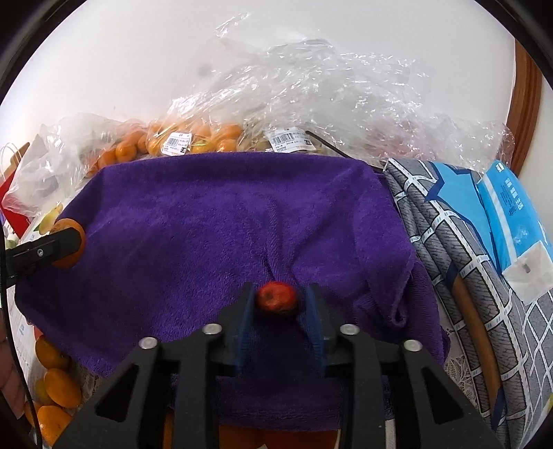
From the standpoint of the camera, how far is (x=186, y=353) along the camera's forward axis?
0.06m

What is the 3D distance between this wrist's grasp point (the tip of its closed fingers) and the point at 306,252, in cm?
4.0

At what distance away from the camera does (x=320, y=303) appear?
9.4 centimetres

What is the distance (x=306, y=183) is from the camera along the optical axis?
0.20 metres

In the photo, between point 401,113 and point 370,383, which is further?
point 401,113

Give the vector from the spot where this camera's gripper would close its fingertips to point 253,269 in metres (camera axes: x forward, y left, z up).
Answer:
(0.014, 0.019, 0.013)

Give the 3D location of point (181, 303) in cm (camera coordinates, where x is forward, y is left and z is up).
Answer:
(12.5, 6.5, -4.5)

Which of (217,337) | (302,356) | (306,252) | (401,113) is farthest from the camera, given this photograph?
(401,113)

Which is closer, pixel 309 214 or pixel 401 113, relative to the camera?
pixel 309 214

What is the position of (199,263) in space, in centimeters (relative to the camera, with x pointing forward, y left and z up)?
(14.8, 6.0, -2.1)

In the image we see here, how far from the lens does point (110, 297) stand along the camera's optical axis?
121mm

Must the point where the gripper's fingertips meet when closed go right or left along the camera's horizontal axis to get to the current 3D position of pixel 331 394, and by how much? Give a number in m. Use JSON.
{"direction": "right", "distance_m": 0.027}

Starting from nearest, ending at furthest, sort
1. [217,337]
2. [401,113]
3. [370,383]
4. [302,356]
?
[370,383]
[217,337]
[302,356]
[401,113]

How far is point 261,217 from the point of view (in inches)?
7.05

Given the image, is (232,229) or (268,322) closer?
(268,322)

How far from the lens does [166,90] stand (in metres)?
0.28

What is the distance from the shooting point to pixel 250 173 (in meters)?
0.21

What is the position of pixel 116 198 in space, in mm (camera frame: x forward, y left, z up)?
(197, 197, 44)

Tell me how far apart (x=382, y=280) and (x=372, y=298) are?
1.4cm

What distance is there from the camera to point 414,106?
9.18 inches

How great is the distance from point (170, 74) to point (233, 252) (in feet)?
1.18

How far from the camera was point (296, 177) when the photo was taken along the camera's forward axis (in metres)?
0.20

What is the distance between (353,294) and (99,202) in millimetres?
287

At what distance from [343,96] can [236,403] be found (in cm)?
35.3

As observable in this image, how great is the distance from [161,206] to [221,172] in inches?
2.84

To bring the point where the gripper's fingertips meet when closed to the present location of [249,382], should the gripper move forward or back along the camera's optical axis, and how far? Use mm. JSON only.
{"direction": "back", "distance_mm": 34}

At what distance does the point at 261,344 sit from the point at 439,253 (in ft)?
0.46
